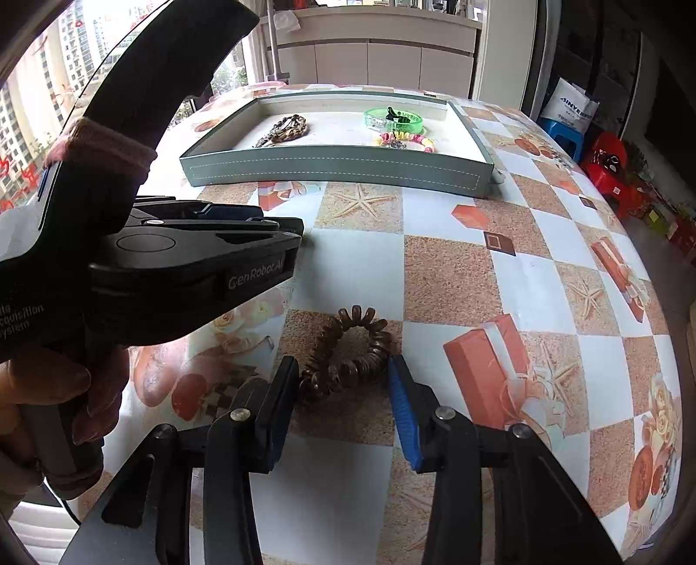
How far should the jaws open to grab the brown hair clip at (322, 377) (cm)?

Side to side, the width of the brown hair clip at (322, 377) is about 4.4 centimetres.

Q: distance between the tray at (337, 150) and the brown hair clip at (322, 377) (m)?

The segment joining the tray at (337, 150) and the brown hair clip at (322, 377) has a length of 0.167 metres.

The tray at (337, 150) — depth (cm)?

The estimated depth of the tray at (337, 150) from the camera is 18.8 centimetres.

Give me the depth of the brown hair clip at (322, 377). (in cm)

In this image, the depth of the brown hair clip at (322, 377) is roughly 12.0 centimetres.

